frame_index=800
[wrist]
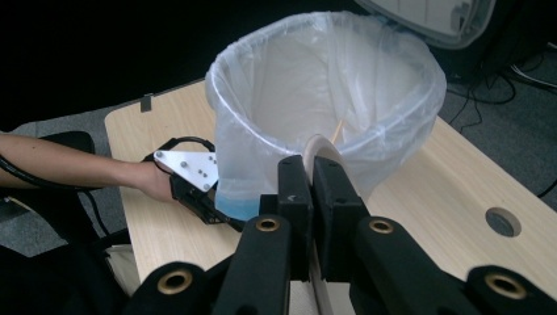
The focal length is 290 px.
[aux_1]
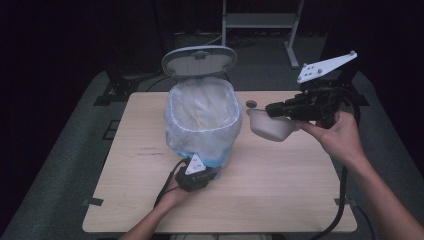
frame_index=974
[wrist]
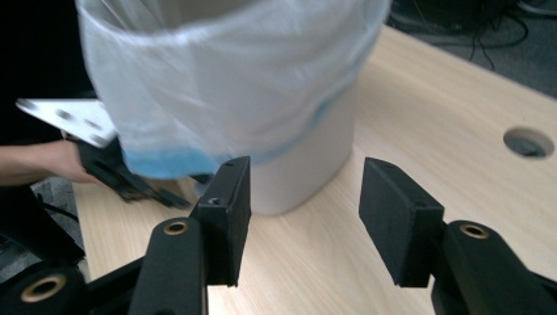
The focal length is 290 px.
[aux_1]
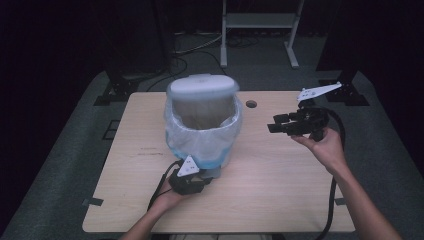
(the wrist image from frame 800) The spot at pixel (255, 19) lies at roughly 134 centimeters from the camera.
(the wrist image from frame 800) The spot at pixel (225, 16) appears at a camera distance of 124 centimeters.
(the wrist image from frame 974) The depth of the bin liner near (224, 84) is 16 centimeters.
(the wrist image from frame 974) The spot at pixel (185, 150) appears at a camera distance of 23 centimeters.
